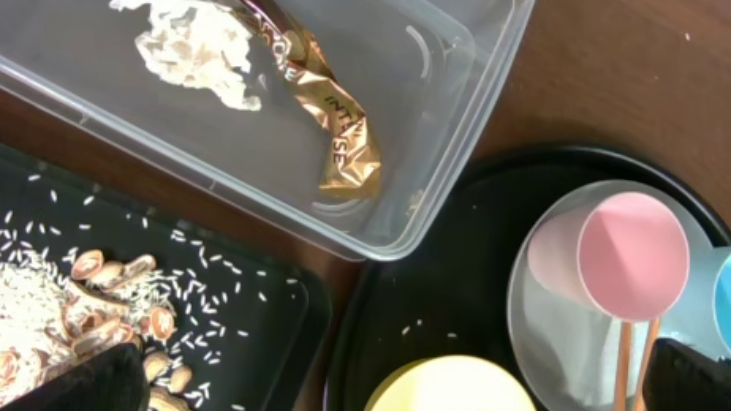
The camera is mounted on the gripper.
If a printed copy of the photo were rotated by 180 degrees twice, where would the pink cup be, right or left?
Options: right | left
right
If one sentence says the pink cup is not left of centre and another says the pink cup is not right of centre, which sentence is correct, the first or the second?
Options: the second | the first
the first
